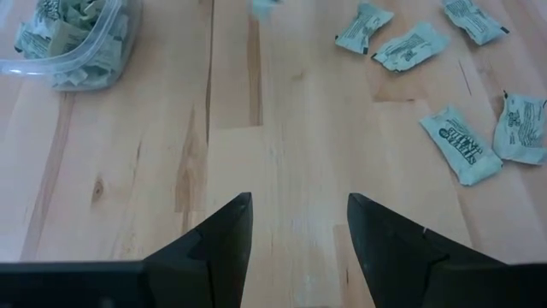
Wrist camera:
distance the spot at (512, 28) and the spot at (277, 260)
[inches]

10.8 inches

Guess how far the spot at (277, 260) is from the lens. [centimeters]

18.0 centimeters

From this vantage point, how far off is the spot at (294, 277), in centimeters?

17.5 centimeters

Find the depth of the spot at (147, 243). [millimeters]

190 millimeters

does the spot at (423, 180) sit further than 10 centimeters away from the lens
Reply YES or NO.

YES

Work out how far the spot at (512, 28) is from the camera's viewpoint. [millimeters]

235 millimeters

